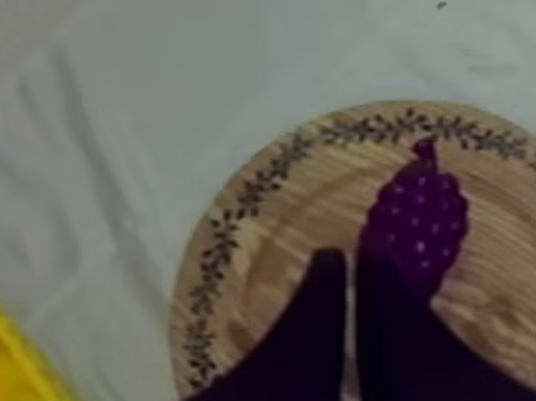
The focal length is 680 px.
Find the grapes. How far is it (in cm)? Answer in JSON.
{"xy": [423, 216], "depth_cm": 45.0}
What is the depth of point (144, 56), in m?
0.618
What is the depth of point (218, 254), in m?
0.501
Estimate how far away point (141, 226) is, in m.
0.530
